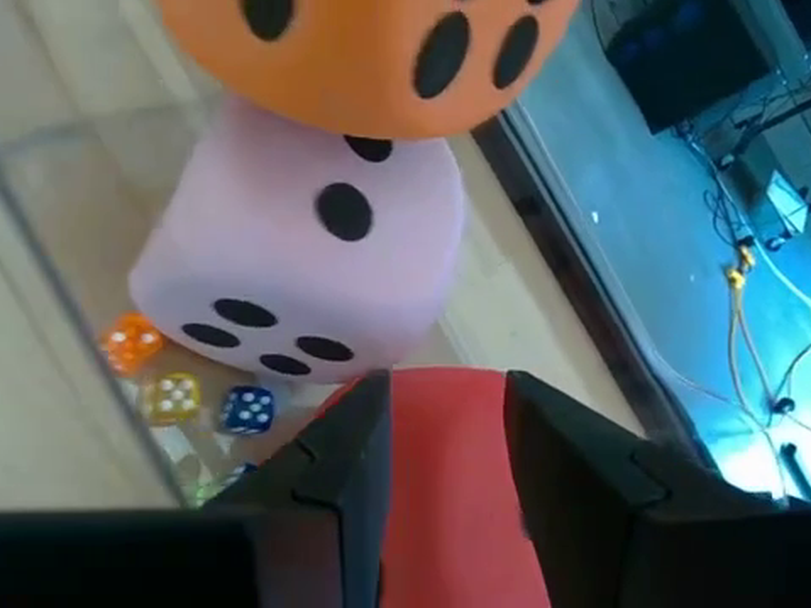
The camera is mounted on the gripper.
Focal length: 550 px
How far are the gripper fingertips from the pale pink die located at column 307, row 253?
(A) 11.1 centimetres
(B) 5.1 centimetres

B

